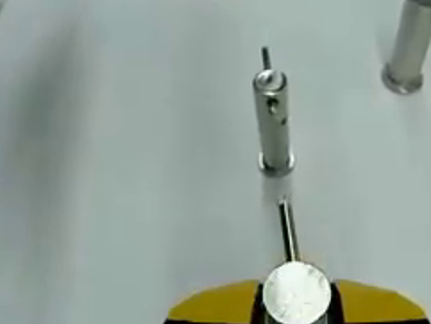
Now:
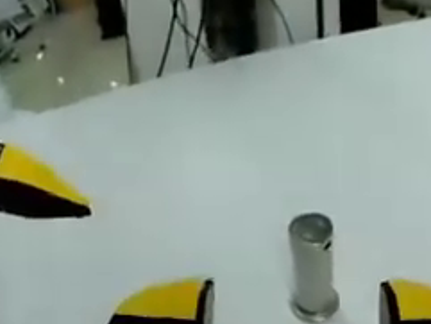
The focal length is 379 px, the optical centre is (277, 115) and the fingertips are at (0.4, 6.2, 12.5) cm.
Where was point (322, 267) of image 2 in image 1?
[425, 38]
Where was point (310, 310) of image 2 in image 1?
[397, 80]
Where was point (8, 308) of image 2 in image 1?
[109, 58]
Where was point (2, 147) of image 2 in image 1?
out of view
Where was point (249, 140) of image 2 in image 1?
out of view
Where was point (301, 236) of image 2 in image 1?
out of view
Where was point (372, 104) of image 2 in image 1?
out of view
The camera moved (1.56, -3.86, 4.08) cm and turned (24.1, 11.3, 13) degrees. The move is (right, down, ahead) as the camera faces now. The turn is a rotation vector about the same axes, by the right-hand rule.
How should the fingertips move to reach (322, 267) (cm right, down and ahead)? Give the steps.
Same point in image 1: (425, 38)
Lens distortion: too large to triangulate
Estimated depth ≈ 15.8 cm
Right of the camera ≈ 2.0 cm
Down from the camera ≈ 6.8 cm
From the fingertips = (right, down, depth) - fingertips = (2.0, 6.8, 15.8) - (0.4, 6.2, 12.5) = (1.6, 0.6, 3.3) cm
Between the fingers? no
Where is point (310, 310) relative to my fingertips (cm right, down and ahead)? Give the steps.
Same point in image 1: (397, 80)
Lens distortion: too large to triangulate
Estimated depth ≈ 17.6 cm
Right of the camera ≈ 1.7 cm
Down from the camera ≈ 10.0 cm
From the fingertips = (right, down, depth) - fingertips = (1.7, 10.0, 17.6) - (0.4, 6.2, 12.5) = (1.3, 3.8, 5.1) cm
Between the fingers? no
